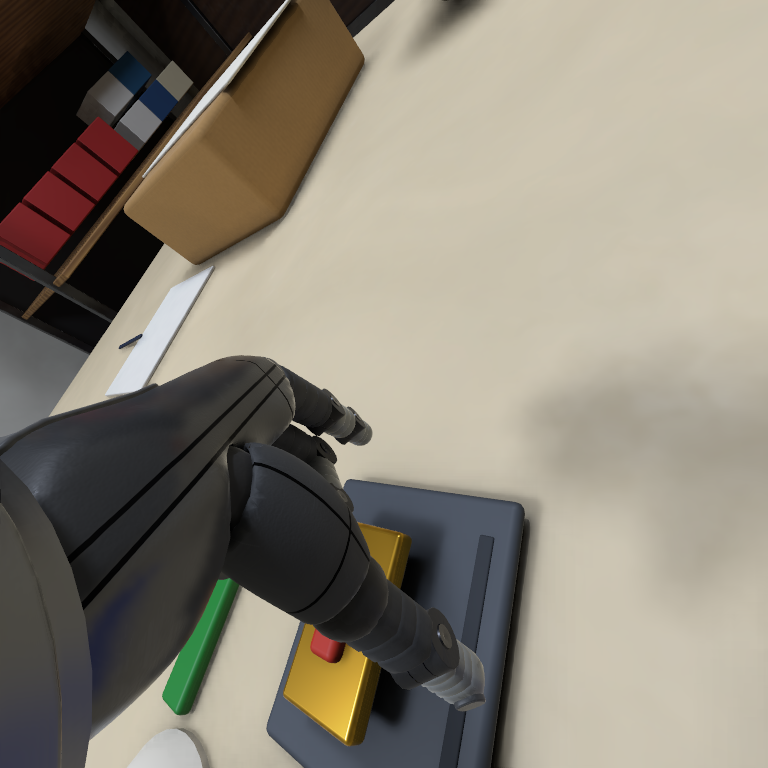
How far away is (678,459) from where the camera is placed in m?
0.18

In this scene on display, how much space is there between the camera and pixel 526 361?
25.7 cm

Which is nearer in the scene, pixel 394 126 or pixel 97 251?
pixel 394 126

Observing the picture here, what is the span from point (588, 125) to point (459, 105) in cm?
23.1

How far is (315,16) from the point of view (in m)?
0.80

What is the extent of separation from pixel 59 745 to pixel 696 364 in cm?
24.6

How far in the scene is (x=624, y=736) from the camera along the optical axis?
0.490 feet

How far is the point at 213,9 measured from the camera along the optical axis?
203.3 cm

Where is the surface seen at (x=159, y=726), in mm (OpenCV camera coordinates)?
(-167, 255, 297)

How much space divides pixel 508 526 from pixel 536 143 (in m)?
0.34

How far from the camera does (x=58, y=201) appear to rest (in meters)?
1.62

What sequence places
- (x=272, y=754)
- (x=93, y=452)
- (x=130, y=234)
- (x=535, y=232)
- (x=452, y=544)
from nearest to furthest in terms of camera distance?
1. (x=93, y=452)
2. (x=452, y=544)
3. (x=272, y=754)
4. (x=535, y=232)
5. (x=130, y=234)

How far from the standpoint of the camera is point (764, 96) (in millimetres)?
245

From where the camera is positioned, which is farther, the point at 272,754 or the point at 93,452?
the point at 272,754

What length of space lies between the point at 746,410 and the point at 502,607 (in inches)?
5.45

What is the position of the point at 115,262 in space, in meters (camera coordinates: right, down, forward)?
(-1.611, -0.729, 2.397)

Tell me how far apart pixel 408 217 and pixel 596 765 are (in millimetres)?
443

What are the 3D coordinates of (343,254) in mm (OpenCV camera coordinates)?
(-51, -162, 499)

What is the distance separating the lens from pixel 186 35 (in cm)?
218.4

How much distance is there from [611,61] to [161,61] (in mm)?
3746

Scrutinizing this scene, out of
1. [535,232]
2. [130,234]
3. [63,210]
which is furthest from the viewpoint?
[130,234]

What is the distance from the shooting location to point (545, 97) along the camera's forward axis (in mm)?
393
